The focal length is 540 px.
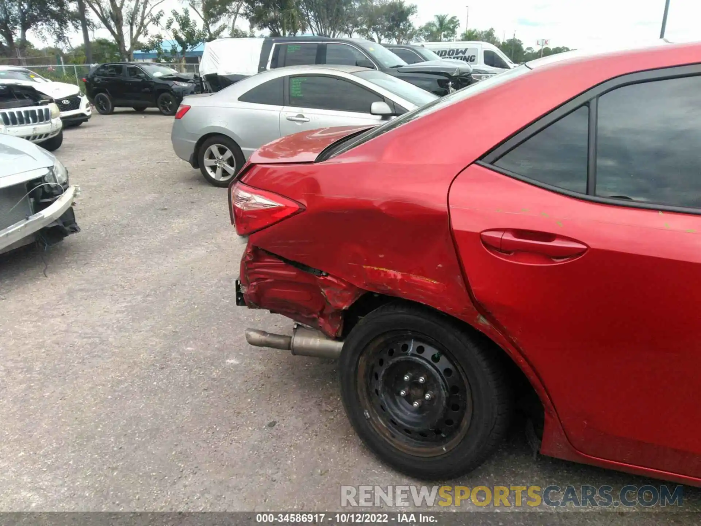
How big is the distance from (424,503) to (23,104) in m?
9.89

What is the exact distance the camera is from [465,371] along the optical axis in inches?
83.0

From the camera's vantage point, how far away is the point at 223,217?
239 inches

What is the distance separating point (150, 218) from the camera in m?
6.04

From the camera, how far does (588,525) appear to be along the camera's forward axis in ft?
6.97

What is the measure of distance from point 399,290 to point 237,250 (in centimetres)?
322

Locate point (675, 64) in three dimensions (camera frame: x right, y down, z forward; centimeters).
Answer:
(109, -67, 182)

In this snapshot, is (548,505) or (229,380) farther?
(229,380)

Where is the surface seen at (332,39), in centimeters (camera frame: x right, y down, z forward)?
(-35, -436, 1059)

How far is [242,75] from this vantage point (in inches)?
473

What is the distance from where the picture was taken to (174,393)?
2975 millimetres

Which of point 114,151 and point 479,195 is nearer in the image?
point 479,195

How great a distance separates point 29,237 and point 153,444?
279 centimetres

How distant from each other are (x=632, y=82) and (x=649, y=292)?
72 centimetres

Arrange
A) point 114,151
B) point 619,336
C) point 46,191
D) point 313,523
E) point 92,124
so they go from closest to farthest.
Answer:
point 619,336 < point 313,523 < point 46,191 < point 114,151 < point 92,124

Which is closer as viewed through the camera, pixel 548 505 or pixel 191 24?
pixel 548 505

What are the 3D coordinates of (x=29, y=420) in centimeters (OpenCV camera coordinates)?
(-165, 81, 277)

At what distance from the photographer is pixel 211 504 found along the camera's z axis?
7.39ft

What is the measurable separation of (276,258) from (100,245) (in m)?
3.41

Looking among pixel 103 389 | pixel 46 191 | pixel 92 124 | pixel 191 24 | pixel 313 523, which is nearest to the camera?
pixel 313 523

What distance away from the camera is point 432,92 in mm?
9938

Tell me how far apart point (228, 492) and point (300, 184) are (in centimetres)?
136

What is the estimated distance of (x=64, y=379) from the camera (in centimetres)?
311
